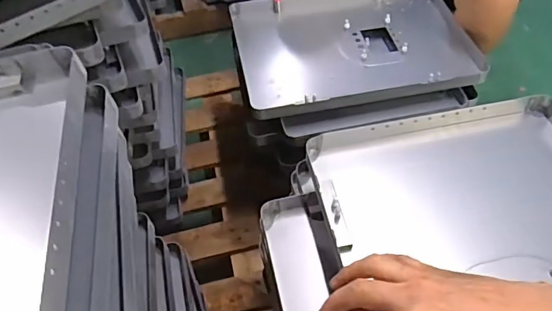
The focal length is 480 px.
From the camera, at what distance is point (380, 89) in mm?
890

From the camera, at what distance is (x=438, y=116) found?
648mm

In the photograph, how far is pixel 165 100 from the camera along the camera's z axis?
110.4 cm

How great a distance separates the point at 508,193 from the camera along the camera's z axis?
0.71m

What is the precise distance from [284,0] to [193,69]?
65.9 cm

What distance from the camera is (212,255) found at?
1008 millimetres

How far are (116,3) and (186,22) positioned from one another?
2.992 feet

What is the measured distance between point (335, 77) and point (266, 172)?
0.23 metres

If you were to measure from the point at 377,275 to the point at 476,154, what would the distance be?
48.2 cm

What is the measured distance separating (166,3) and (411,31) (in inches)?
39.75

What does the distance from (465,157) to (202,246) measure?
1.848 feet

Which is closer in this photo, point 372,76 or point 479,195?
point 479,195

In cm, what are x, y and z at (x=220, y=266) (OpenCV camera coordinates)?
(-11.7, 23.3, 100.2)

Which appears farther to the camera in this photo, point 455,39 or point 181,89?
point 181,89

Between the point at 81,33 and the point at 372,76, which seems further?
the point at 372,76

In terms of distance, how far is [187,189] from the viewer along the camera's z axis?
1.10 metres

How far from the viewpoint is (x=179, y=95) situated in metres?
1.20

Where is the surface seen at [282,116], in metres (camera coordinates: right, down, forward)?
(0.013, -0.070, 0.868)

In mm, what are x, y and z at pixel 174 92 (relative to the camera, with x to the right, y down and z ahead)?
(-241, -150, 1165)

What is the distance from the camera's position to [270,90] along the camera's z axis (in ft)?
2.99

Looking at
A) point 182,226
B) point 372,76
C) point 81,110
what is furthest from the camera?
point 182,226

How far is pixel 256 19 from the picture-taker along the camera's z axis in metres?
1.09

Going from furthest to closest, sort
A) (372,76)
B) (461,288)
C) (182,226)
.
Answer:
(182,226), (372,76), (461,288)
